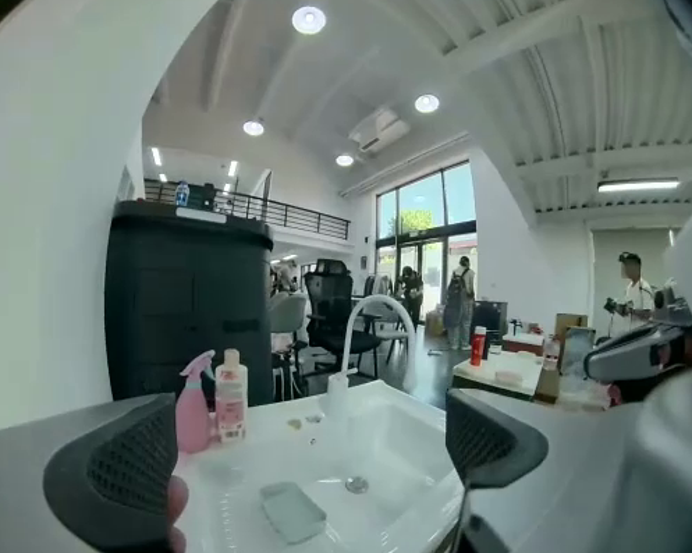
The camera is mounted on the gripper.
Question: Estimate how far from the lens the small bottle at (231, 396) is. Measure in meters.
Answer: 0.337 m.

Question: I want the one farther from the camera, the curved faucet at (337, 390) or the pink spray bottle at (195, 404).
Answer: The curved faucet.

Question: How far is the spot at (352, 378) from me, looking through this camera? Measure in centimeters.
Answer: 186.5 cm.

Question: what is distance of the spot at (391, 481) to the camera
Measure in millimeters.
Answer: 423 mm.

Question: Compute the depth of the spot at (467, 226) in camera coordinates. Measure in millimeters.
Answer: 4893 mm.

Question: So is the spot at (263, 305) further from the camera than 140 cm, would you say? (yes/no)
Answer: No.

